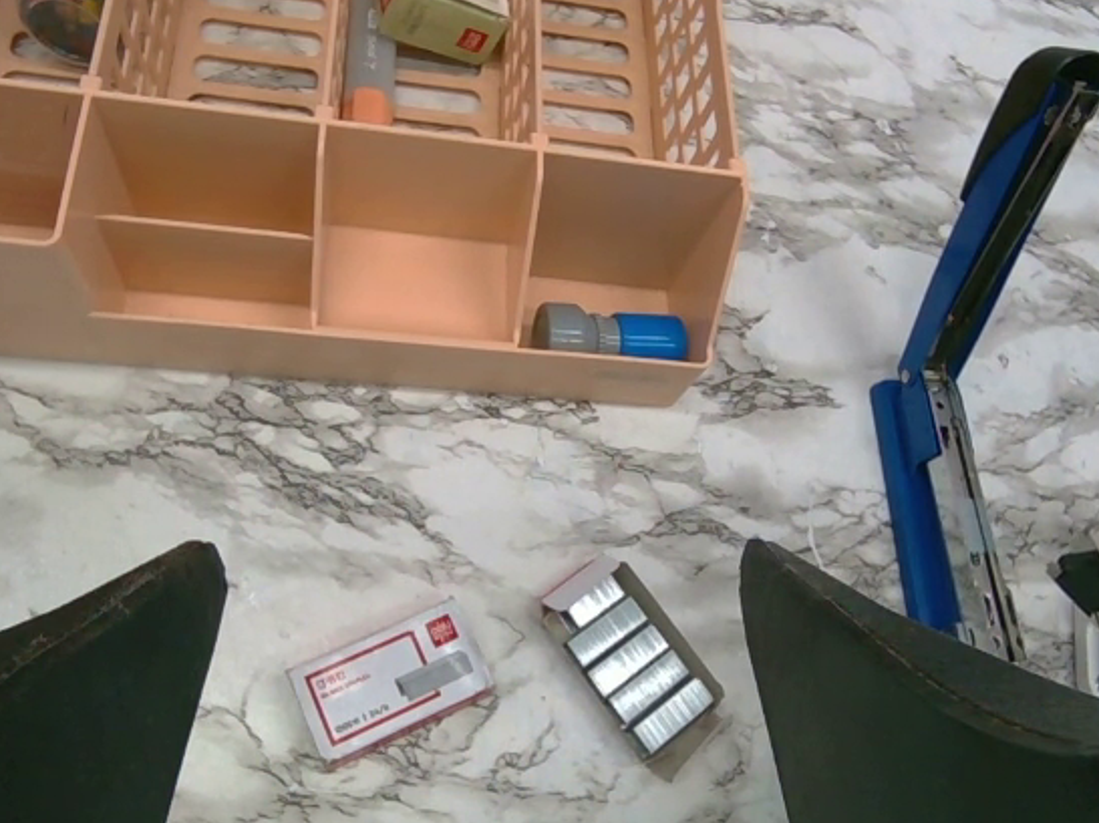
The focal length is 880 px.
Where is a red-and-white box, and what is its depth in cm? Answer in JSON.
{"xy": [409, 673], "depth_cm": 32.2}
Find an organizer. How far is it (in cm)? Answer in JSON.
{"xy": [125, 210], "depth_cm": 34.5}
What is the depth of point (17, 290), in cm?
30.5
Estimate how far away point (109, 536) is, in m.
0.333
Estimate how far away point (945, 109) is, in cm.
50.5
